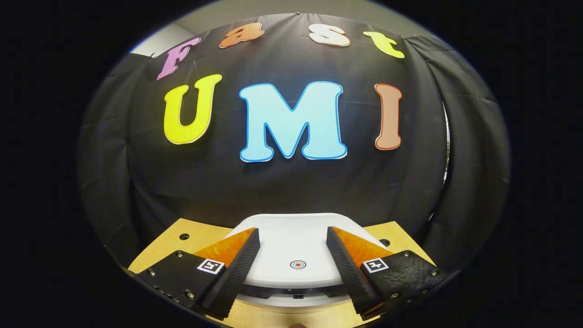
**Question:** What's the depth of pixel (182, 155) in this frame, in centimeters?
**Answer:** 44.6 cm

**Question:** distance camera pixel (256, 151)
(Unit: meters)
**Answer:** 0.438 m

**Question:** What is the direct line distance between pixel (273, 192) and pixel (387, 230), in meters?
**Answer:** 0.560 m

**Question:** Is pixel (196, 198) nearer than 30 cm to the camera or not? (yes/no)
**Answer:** No

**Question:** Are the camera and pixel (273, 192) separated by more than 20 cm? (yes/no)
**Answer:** Yes

